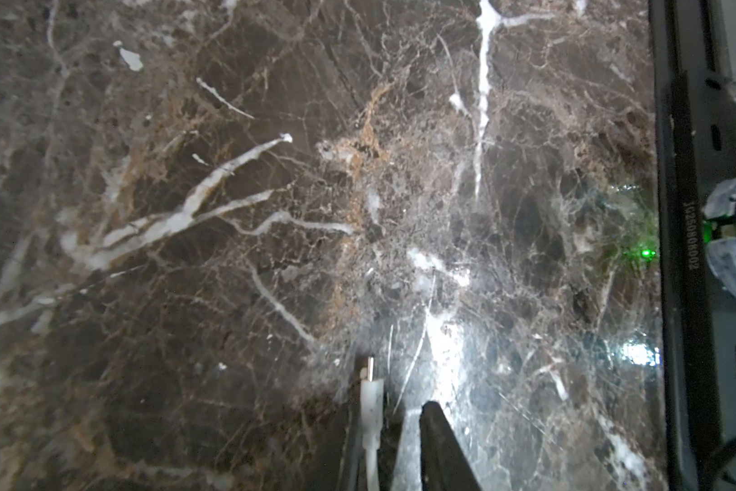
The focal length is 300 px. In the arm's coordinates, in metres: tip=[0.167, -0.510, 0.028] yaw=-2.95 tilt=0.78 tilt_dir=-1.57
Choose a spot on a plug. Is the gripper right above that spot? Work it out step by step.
Plug: pixel (371, 392)
Where the gripper would land: (383, 409)
Gap right in the picture ≈ -0.004 m
Gap up in the picture ≈ 0.006 m
Picture right, in the arm's axes = (cos(yaw), sin(yaw)) = (cos(-2.95), sin(-2.95)) = (-0.982, -0.190)
Picture up, in the arm's axes = (-sin(yaw), cos(yaw)) = (0.190, -0.982)
Move = gap right × picture right + gap up × picture up = -0.004 × (-0.982, -0.190) + 0.006 × (0.190, -0.982) = (0.005, -0.005) m
Target = tip + move = (0.167, -0.510) + (0.005, -0.005) = (0.172, -0.515) m
Length of the move = √(0.005² + (-0.005)²) = 0.007 m
Lined up (within 0.02 m)? 0.007 < 0.02, so yes
